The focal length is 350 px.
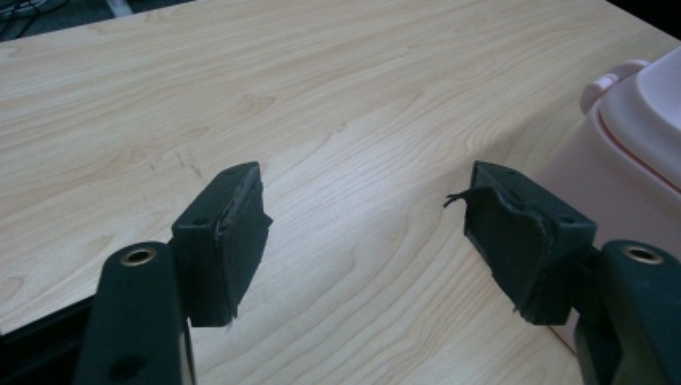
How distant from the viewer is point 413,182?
286mm

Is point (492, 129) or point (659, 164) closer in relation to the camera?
point (659, 164)

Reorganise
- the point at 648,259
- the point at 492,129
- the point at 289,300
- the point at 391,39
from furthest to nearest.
the point at 391,39
the point at 492,129
the point at 289,300
the point at 648,259

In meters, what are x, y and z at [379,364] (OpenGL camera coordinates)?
(0.023, -0.102, -0.206)

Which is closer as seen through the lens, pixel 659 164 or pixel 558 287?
pixel 558 287

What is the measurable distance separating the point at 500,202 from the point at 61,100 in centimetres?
34.9

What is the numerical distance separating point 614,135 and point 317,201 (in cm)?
18.1

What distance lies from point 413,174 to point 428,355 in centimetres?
14.0

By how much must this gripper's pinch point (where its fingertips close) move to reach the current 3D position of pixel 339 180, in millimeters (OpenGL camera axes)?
(-11, 12, -167)

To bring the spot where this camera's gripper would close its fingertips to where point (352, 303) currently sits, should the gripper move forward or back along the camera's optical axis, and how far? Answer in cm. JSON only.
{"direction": "forward", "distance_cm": 11.2}

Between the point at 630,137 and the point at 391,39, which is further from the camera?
the point at 391,39

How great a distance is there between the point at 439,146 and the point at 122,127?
10.50 inches

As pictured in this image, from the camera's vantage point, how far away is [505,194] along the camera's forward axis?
87 millimetres

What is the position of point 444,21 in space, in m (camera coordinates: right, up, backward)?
(0.129, 0.215, -0.434)

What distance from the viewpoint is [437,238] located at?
0.259 m

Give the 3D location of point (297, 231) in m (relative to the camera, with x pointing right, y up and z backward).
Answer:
(-0.030, -0.028, -0.249)

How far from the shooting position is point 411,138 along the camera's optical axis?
31.4cm

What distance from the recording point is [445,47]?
402mm

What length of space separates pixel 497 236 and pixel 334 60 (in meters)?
0.316

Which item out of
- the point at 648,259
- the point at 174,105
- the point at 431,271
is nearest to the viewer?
the point at 648,259

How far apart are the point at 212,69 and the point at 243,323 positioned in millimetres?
240

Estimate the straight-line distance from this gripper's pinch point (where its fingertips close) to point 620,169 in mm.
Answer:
117

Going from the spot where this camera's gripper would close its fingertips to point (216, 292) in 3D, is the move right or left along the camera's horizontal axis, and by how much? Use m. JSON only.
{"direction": "left", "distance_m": 0.037}

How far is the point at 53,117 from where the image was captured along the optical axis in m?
0.278

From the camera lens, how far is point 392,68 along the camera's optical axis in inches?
14.47

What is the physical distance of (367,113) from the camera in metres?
0.325

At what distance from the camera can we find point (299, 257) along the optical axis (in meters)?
0.238
